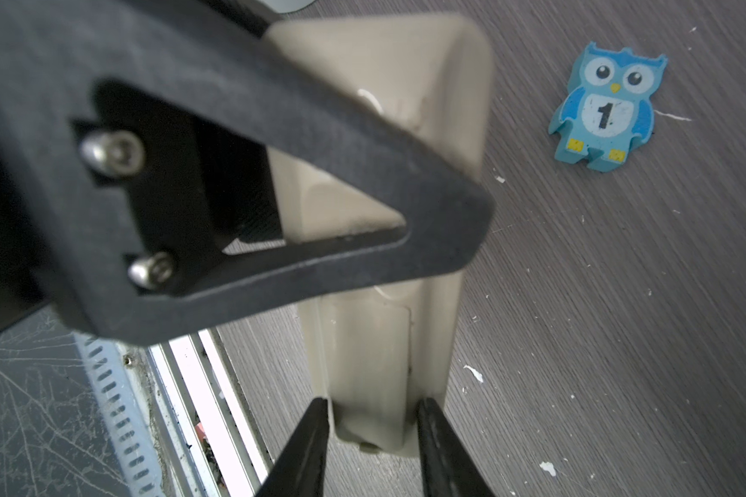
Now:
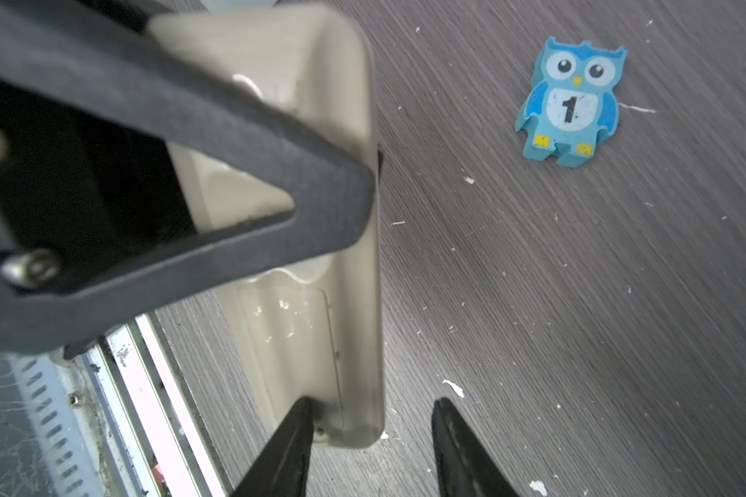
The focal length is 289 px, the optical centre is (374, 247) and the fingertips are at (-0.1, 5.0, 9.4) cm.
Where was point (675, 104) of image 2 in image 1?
[712, 113]
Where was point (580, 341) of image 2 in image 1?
[598, 338]
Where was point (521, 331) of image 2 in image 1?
[541, 325]
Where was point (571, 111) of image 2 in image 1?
[606, 117]
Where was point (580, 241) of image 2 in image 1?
[604, 243]
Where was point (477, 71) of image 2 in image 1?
[513, 72]
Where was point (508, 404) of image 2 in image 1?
[525, 391]
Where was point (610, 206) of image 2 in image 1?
[637, 211]
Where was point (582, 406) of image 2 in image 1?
[595, 397]
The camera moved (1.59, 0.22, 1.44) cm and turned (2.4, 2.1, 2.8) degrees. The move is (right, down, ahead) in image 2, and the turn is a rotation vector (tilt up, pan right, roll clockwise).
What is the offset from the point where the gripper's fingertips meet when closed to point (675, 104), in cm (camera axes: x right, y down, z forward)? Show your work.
In image 1: (712, 113)
Lens distortion: small
Without the rotation = (712, 113) rotated by (-2.4, -2.1, -2.8) degrees = (676, 117)
Shift in y = 117 - 104 = 13 px
Pixels from centre = 117 - 247 = -130 px
Depth = (focal length * move down - pixels from centre * move ahead) / shift = (289 * 0.22 - (-130) * 1.44) / 13 = (63.58 - (-187.2)) / 13 = 250.78 / 13 = 19.3 cm
Right of the camera ~ 20.2 cm
Down from the camera ~ -9.0 cm
Offset = (right, down, depth) - fingertips = (20.2, -9.0, 19.3) - (-0.1, 5.0, 9.4) = (20.3, -14.0, 9.9) cm
Between the fingers? no
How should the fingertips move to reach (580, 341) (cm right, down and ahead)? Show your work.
In image 1: (598, 338)
Lens distortion: small
Without the rotation = (598, 338) rotated by (-2.4, -2.1, -2.8) degrees = (589, 338)
Shift in x = 589 - 580 = 9 px, too small to triangulate
Depth by eye ~ 18.8 cm
Right of the camera ~ 13.5 cm
Down from the camera ~ 5.8 cm
Offset = (right, down, depth) - fingertips = (13.5, 5.8, 18.8) - (-0.1, 5.0, 9.4) = (13.6, 0.8, 9.4) cm
Between the fingers? no
